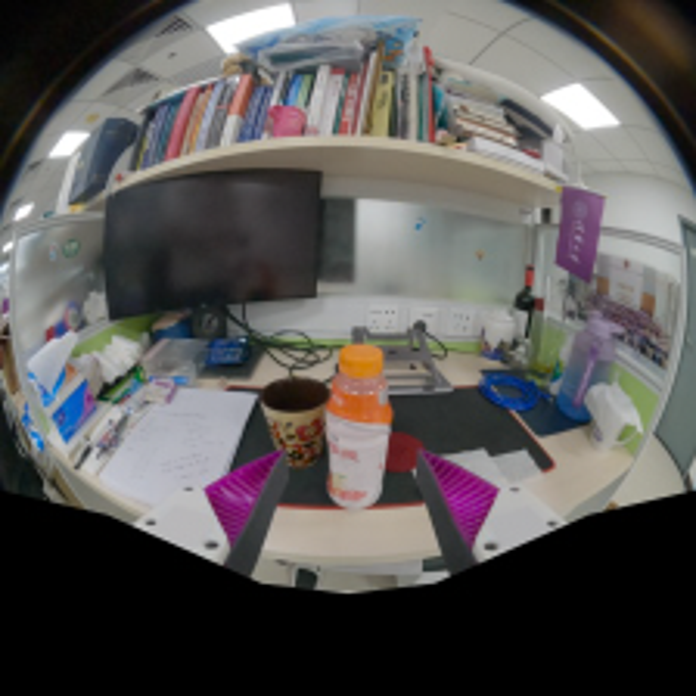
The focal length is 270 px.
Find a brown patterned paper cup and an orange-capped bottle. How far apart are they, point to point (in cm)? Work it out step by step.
Brown patterned paper cup: at (302, 414), depth ≈ 29.9 cm
Orange-capped bottle: at (358, 408), depth ≈ 23.8 cm
Offset across the image ≈ 6.5 cm
Depth offset = 29.9 - 23.8 = 6.1 cm
Total distance = √(offset across the image² + depth offset²) = √(6.5² + 6.1²) = 8.9 cm
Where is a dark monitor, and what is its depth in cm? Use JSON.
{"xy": [222, 237], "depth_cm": 52.9}
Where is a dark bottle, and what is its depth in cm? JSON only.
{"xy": [526, 299], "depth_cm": 64.4}
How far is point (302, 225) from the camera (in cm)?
58.5
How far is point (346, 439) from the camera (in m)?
0.25
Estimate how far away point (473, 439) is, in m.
0.40
